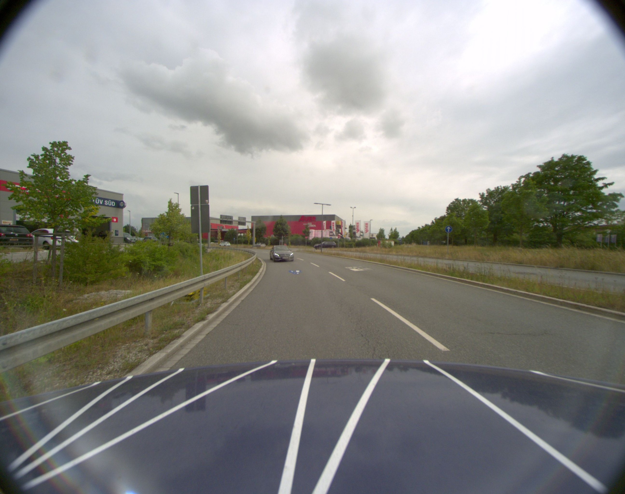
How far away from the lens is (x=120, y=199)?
30.7 m

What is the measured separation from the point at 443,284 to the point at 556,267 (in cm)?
797

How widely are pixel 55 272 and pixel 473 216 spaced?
42631mm

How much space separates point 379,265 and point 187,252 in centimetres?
2123

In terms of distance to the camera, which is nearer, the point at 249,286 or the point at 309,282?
the point at 249,286

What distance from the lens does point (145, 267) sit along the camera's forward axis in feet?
45.8

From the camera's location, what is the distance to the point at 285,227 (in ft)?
229

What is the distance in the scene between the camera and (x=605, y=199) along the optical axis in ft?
74.6

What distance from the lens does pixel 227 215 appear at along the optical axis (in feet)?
167

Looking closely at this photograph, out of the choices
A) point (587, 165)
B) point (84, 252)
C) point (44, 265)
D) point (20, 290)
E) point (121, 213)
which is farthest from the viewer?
point (121, 213)

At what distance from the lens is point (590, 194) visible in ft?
76.0

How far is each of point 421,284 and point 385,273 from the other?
3.07 m

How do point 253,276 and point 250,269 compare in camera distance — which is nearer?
point 253,276

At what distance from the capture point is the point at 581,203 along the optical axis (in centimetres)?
2315

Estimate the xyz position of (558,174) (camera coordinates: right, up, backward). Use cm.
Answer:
(2829, 870, -2540)

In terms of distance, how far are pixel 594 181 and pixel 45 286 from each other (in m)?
44.1

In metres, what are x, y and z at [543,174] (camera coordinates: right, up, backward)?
(26.51, 8.60, -25.29)

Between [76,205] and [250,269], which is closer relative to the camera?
[76,205]

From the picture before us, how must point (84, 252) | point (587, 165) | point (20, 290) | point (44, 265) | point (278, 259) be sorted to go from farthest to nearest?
point (587, 165)
point (278, 259)
point (44, 265)
point (84, 252)
point (20, 290)

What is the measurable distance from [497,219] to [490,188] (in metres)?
6.51

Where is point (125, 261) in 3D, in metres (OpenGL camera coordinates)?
(-10.57, -0.69, -12.34)

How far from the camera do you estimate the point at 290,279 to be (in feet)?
34.5

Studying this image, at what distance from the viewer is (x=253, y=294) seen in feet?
24.9
